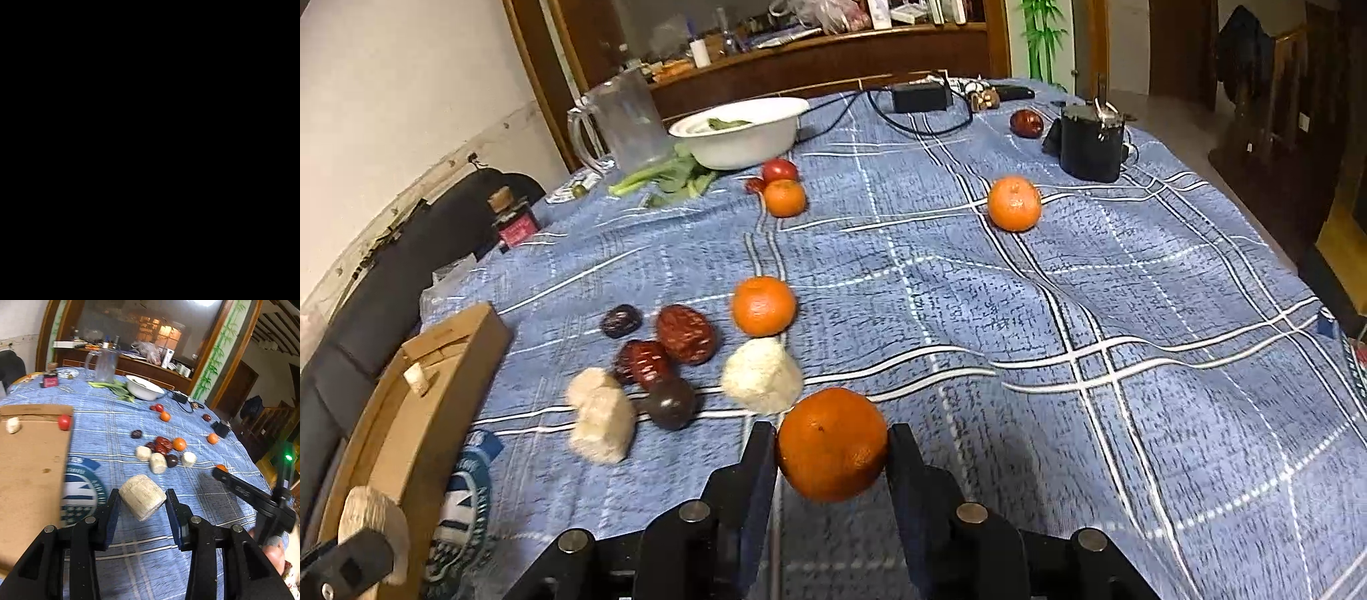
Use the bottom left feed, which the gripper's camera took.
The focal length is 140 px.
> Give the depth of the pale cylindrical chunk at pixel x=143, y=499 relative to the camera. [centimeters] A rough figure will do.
10 cm.
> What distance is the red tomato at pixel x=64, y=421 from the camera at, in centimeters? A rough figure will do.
23 cm or so.
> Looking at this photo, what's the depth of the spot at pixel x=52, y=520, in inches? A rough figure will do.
5 in, roughly.
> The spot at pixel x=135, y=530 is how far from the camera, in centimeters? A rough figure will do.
About 16 cm from the camera.
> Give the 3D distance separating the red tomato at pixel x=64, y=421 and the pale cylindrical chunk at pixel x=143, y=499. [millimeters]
I get 226 mm.
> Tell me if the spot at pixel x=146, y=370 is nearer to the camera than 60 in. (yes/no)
yes
